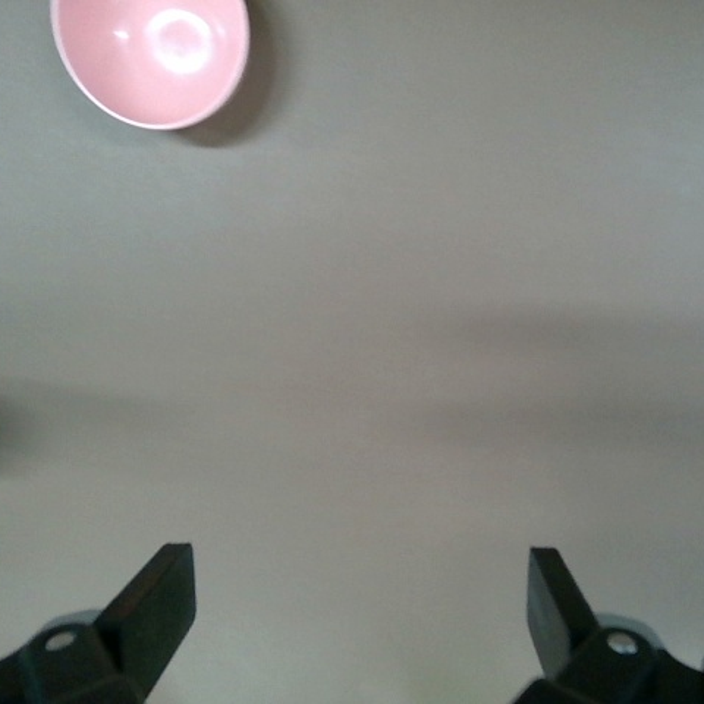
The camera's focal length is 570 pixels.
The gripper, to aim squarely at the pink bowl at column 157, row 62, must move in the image up.
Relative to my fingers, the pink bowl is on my left.
